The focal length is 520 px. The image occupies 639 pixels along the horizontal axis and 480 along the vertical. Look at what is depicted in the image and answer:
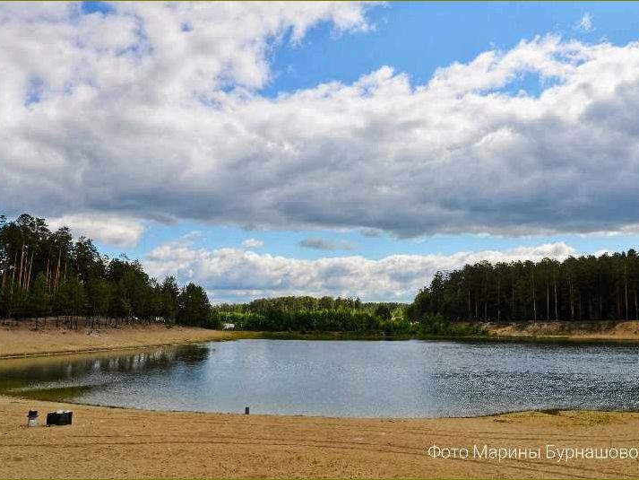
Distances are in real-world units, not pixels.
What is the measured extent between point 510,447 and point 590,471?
4292 mm

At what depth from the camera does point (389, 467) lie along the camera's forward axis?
18.9 m

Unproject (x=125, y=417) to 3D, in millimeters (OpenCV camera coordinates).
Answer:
(-10752, 9797, 28602)

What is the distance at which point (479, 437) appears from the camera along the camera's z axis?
24766mm

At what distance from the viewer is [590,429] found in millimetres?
26919

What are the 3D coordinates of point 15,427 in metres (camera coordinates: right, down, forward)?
(-14.45, 8.90, 24.50)

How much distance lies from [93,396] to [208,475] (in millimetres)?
27287

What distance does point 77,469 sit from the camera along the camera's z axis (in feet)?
58.4

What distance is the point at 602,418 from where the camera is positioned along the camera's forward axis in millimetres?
30143

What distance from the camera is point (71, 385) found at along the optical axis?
46494 mm

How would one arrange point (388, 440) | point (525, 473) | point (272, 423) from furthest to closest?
point (272, 423)
point (388, 440)
point (525, 473)

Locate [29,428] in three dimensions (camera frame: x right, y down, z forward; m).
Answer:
(-13.72, 8.88, 24.35)

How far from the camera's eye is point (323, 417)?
104 feet

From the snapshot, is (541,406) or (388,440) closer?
(388,440)

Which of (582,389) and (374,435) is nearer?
(374,435)

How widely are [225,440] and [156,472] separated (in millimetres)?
5490

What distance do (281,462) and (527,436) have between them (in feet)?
41.1

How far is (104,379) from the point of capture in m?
51.9

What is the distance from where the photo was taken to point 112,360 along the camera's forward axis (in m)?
74.1

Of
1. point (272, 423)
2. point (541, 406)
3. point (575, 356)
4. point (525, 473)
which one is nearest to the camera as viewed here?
point (525, 473)

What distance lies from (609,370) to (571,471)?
158ft

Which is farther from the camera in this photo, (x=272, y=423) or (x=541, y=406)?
(x=541, y=406)

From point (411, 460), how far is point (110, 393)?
99.9ft
